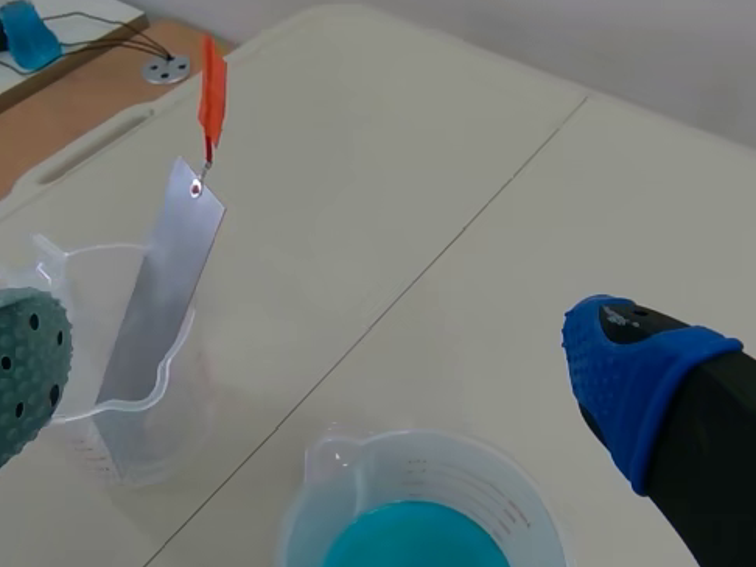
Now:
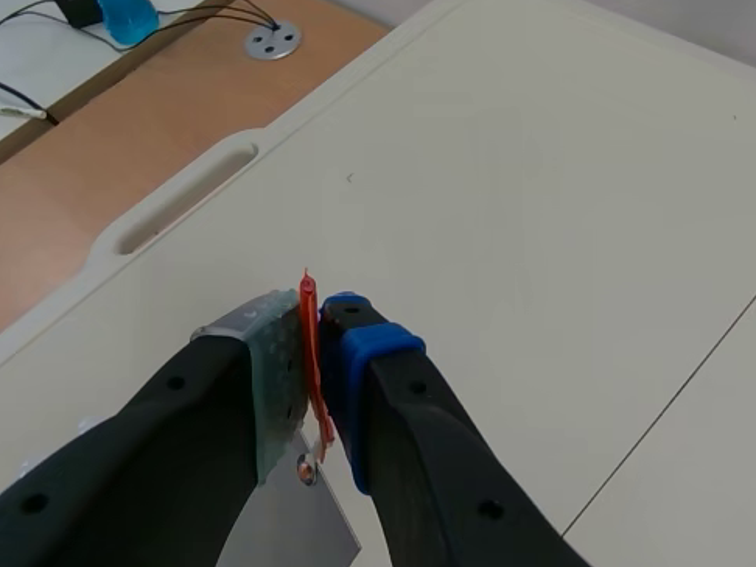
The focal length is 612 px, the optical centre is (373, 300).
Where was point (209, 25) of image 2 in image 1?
[109, 56]
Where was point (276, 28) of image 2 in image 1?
[170, 59]
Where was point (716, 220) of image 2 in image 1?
[481, 148]
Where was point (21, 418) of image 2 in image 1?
out of view
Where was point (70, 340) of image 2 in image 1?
out of view
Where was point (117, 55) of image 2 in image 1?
[21, 78]
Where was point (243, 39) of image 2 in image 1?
[141, 67]
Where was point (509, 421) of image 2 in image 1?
[336, 271]
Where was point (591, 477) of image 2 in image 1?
[391, 299]
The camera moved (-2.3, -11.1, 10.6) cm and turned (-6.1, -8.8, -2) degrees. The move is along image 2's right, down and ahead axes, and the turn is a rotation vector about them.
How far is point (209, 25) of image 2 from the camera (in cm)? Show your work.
Same point in image 1: (109, 56)
Lens distortion: small
Without the rotation = (109, 56) rotated by (6.1, 8.8, 2) degrees = (214, -16)
Parallax in y = -16 - 25 = -41 px
Pixels from centre = -16 - 300 = -316 px
Depth = (focal length × move down - pixels from centre × move ahead) / parallax = (612 × (-11.1) - (-316) × 10.6) / (-41) = (-6793.2 - (-3349.6)) / (-41) = -3443.6 / (-41) = 84.0 cm
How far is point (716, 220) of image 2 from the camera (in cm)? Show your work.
Same point in image 1: (481, 148)
Lens distortion: small
Without the rotation = (481, 148) rotated by (6.1, 8.8, 2) degrees = (594, 74)
Parallax in y = 74 - 220 = -146 px
Pixels from centre = 74 - 300 = -226 px
Depth = (focal length × move down - pixels from centre × move ahead) / parallax = (612 × (-11.1) - (-226) × 10.6) / (-146) = (-6793.2 - (-2395.6)) / (-146) = -4397.6 / (-146) = 30.1 cm
